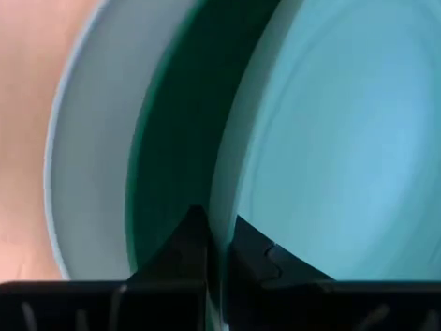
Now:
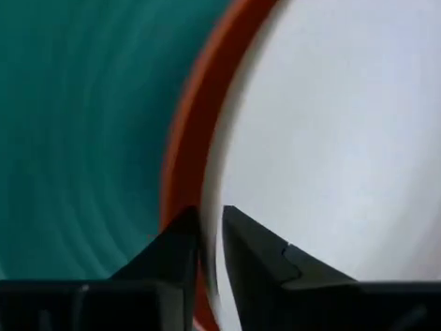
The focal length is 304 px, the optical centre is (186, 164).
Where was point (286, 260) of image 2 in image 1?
on the gripper
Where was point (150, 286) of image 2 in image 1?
on the gripper
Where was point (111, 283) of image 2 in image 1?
on the gripper
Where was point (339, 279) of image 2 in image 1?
on the gripper
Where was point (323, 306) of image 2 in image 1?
on the gripper
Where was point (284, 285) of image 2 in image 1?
on the gripper
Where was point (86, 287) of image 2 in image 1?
on the gripper
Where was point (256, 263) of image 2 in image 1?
on the gripper
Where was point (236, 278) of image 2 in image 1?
on the gripper
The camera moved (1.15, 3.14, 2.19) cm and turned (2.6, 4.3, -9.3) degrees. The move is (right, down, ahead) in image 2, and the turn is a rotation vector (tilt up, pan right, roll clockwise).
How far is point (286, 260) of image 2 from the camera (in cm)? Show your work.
Same point in image 1: it moves with the camera, so can't triangulate
Estimated depth ~ 6.6 cm
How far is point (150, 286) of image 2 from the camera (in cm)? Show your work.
Same point in image 1: it moves with the camera, so can't triangulate
Estimated depth ~ 3.5 cm
